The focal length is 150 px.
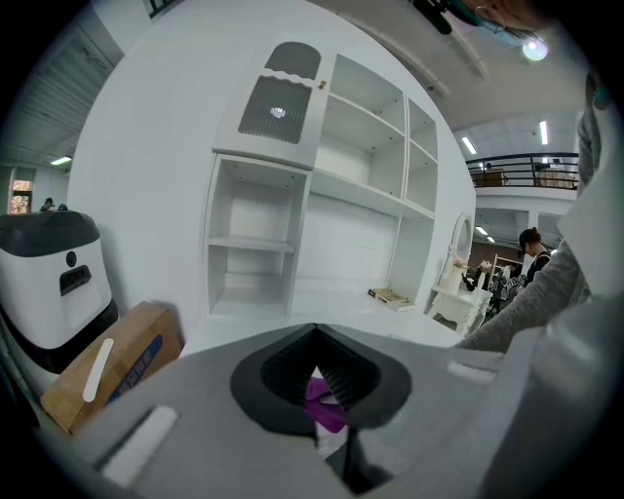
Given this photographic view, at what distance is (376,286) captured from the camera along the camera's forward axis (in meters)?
0.893

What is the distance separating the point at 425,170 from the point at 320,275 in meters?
0.866

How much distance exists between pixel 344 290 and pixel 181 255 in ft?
2.777

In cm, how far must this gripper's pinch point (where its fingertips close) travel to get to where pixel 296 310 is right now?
47.5

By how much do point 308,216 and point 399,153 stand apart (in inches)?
20.53

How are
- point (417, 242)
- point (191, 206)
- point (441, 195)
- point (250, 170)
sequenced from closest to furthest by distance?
point (250, 170) < point (191, 206) < point (417, 242) < point (441, 195)

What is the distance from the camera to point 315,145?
1.274 ft

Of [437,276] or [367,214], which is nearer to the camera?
[367,214]

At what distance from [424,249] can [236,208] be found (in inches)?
37.93

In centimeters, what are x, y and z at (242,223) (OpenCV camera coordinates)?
(-31.5, -12.0, 59.8)

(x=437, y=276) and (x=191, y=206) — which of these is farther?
(x=437, y=276)

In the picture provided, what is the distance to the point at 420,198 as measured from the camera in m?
0.716

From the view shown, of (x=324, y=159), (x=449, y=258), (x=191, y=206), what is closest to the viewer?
(x=191, y=206)

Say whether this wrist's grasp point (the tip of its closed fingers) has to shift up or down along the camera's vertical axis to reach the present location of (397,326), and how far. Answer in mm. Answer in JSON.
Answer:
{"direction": "down", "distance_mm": 265}

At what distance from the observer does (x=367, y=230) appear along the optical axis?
816mm

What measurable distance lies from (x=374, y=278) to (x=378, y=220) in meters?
0.364

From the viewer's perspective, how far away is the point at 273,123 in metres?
0.340

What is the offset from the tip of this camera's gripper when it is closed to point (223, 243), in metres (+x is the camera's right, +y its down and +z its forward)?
(-0.266, -0.077, 0.270)

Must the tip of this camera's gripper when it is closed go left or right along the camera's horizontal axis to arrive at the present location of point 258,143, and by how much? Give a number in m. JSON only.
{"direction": "left", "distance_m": 0.162}

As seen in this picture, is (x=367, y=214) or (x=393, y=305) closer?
(x=393, y=305)

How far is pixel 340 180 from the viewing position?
1.503 ft

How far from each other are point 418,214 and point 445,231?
83.2cm

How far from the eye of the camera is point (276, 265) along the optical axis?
26.88 inches

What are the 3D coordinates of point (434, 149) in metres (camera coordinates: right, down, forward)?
(0.685, -0.584, 0.603)

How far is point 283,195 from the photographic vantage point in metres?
0.628

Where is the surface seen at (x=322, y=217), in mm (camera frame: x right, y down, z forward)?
(37, -166, 718)

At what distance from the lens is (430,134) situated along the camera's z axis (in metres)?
0.605
